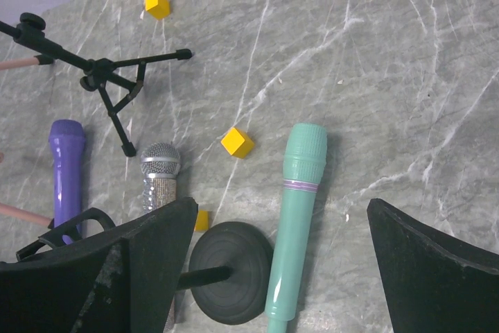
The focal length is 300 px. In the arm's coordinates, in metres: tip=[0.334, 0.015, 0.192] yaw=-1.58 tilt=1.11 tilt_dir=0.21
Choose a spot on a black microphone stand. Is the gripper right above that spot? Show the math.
Black microphone stand: at (28, 35)
Where the gripper would land: (356, 215)
Error right in the image: about -0.311 m
Error up in the image: about 0.189 m
Image right, in the arm's axes = (cos(yaw), sin(yaw)) = (cos(-1.58), sin(-1.58)) = (-0.009, -1.000)
Image up, in the arm's axes = (-sin(yaw), cos(yaw)) = (1.000, -0.009)
Move = error right * image right + error up * image up = -0.311 * (-0.009, -1.000) + 0.189 * (1.000, -0.009) = (0.192, 0.309) m
Target = tip + move = (0.334, 0.015) + (0.192, 0.309) = (0.526, 0.324) m
Length of the move = sqrt(0.192^2 + 0.309^2) = 0.364 m
Lined up (within 0.02 m)? 0.364 >= 0.02, so no
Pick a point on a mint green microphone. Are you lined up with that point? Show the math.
Mint green microphone: at (305, 155)
Where the gripper would land: (356, 215)
Error right in the image: about -0.041 m
Error up in the image: about 0.059 m
Image right, in the arm's axes = (cos(yaw), sin(yaw)) = (cos(-1.58), sin(-1.58)) = (-0.009, -1.000)
Image up, in the arm's axes = (-sin(yaw), cos(yaw)) = (1.000, -0.009)
Move = error right * image right + error up * image up = -0.041 * (-0.009, -1.000) + 0.059 * (1.000, -0.009) = (0.059, 0.040) m
Target = tip + move = (0.334, 0.015) + (0.059, 0.040) = (0.393, 0.055) m
Length of the move = sqrt(0.059^2 + 0.040^2) = 0.071 m
Lined up (within 0.02 m)? 0.071 >= 0.02, so no
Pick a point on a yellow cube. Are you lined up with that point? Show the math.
Yellow cube: at (238, 143)
Where the gripper would land: (356, 215)
Error right in the image: about -0.131 m
Error up in the image: about 0.084 m
Image right, in the arm's axes = (cos(yaw), sin(yaw)) = (cos(-1.58), sin(-1.58)) = (-0.009, -1.000)
Image up, in the arm's axes = (-sin(yaw), cos(yaw)) = (1.000, -0.009)
Move = error right * image right + error up * image up = -0.131 * (-0.009, -1.000) + 0.084 * (1.000, -0.009) = (0.085, 0.130) m
Target = tip + move = (0.334, 0.015) + (0.085, 0.130) = (0.419, 0.145) m
Length of the move = sqrt(0.085^2 + 0.130^2) = 0.155 m
Lined up (within 0.02 m)? 0.155 >= 0.02, so no
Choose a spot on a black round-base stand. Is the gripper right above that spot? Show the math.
Black round-base stand: at (231, 250)
Where the gripper would land: (356, 215)
Error right in the image: about -0.140 m
Error up in the image: about -0.038 m
Image right, in the arm's axes = (cos(yaw), sin(yaw)) = (cos(-1.58), sin(-1.58)) = (-0.009, -1.000)
Image up, in the arm's axes = (-sin(yaw), cos(yaw)) = (1.000, -0.009)
Move = error right * image right + error up * image up = -0.140 * (-0.009, -1.000) + (-0.038) * (1.000, -0.009) = (-0.037, 0.140) m
Target = tip + move = (0.334, 0.015) + (-0.037, 0.140) = (0.297, 0.155) m
Length of the move = sqrt((-0.037)^2 + 0.140^2) = 0.145 m
Lined up (within 0.02 m)? 0.145 >= 0.02, so no
